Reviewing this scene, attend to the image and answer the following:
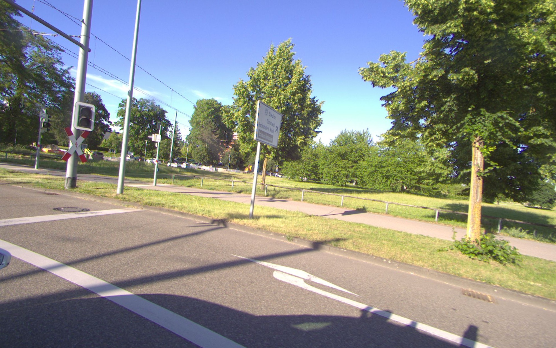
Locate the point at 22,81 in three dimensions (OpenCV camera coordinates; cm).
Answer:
(-2577, -961, 2864)

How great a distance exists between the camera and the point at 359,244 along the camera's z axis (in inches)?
288

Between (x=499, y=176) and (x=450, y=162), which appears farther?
(x=450, y=162)

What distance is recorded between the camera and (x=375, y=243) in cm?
783

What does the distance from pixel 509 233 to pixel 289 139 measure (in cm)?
1309

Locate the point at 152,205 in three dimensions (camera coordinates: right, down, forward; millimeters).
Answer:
(-4020, 731, 9045)

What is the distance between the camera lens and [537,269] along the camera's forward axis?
22.7ft

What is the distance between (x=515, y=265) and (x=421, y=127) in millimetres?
4343

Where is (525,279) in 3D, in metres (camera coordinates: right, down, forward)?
(4.95, 1.90, 5.75)

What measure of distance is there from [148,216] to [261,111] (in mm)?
4290

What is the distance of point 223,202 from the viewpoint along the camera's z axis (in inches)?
459

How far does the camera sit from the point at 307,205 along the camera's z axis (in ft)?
48.1

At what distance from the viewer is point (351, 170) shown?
45223mm

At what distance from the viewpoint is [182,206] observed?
370 inches

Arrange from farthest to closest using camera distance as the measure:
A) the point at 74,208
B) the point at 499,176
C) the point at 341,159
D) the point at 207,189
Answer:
the point at 341,159 > the point at 207,189 > the point at 499,176 > the point at 74,208

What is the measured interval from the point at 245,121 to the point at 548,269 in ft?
50.9

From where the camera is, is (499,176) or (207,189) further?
(207,189)

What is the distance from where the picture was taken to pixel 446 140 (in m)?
8.60

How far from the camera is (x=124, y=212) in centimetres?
802

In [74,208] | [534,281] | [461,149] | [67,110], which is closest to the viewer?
[534,281]

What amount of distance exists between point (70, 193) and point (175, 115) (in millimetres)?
42396

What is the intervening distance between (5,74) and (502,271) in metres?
40.8
